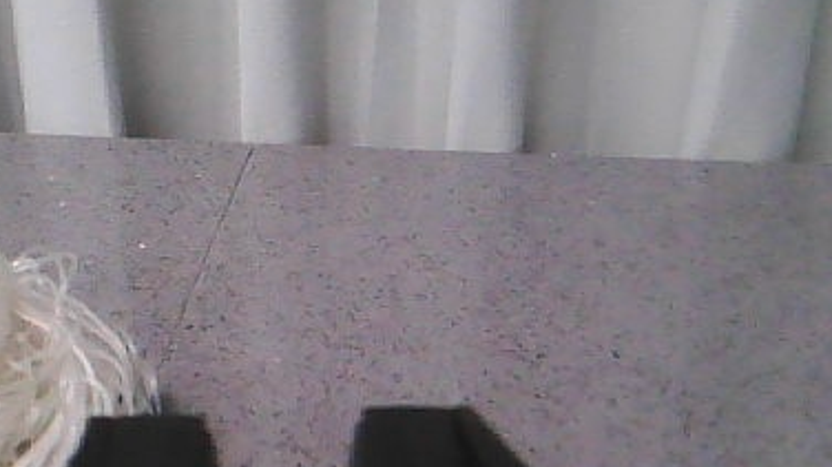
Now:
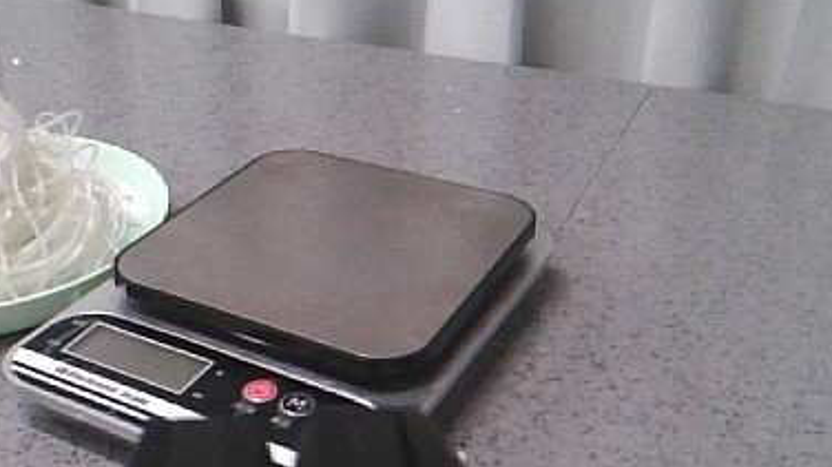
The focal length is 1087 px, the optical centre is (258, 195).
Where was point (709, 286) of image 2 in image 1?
[313, 382]
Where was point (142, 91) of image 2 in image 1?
out of view
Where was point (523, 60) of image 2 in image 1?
[126, 126]
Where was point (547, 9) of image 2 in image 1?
[141, 73]
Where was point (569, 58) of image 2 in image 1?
[172, 118]
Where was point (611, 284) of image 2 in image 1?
[221, 400]
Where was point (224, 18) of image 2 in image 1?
out of view
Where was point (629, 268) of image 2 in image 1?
[238, 376]
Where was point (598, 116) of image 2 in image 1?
[202, 186]
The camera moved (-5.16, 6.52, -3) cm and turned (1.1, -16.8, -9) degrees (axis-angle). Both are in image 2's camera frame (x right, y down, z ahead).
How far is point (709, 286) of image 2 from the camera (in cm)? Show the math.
Same point in image 1: (313, 382)
Lens distortion: small
Without the rotation = (313, 382) rotated by (-1.1, 16.8, 9) degrees = (612, 448)
Parallax in y = 448 - 286 = 162 px
Pixels from centre = 448 - 195 = 253 px
Depth = (focal length * move down - pixels from centre * move ahead) / parallax = (1087 * 6.52 - 253 * (-3)) / 162 = (7087.24 - (-759)) / 162 = 7846.24 / 162 = 48.4 cm
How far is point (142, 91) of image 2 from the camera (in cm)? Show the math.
Same point in image 1: out of view, so can't triangulate
Depth: about 72.0 cm
